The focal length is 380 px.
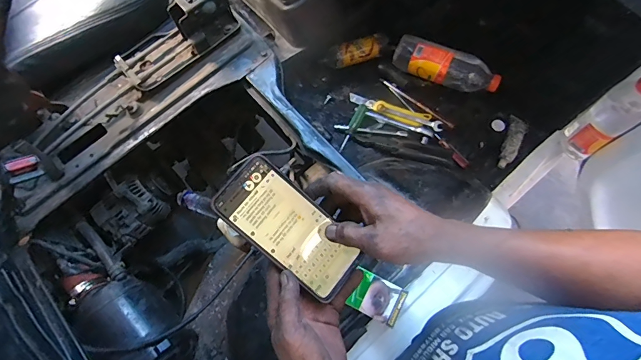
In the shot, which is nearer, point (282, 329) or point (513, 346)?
point (513, 346)

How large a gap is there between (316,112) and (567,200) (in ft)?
3.569

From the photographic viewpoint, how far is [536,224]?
1.431 meters

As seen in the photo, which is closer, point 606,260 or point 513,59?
point 606,260

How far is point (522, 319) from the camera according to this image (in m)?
0.337

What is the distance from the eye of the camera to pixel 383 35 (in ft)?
3.155

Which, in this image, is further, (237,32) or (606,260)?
(237,32)

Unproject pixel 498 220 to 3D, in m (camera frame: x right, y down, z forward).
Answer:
(0.322, 0.074, 0.713)

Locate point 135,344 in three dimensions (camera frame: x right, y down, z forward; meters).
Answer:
(-0.302, 0.267, 0.616)

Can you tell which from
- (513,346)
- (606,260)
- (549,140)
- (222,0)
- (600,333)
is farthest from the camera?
(549,140)

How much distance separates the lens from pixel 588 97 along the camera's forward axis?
0.811 meters

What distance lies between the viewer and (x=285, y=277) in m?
0.393

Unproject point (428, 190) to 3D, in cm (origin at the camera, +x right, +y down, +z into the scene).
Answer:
(18.4, 1.9, 67.0)

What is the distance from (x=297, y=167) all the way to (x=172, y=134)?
1.285ft

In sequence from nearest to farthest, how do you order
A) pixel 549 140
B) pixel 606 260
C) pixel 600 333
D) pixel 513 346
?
pixel 600 333
pixel 513 346
pixel 606 260
pixel 549 140

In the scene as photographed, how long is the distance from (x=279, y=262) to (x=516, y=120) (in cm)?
71.7

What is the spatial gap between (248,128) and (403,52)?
45.6cm

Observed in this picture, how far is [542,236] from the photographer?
383 mm

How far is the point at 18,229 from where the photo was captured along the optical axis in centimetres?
63.3

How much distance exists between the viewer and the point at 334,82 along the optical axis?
943 mm

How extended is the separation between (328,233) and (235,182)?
11.2 centimetres

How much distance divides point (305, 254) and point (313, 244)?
0.014 m

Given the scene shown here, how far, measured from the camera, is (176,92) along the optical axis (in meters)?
0.701
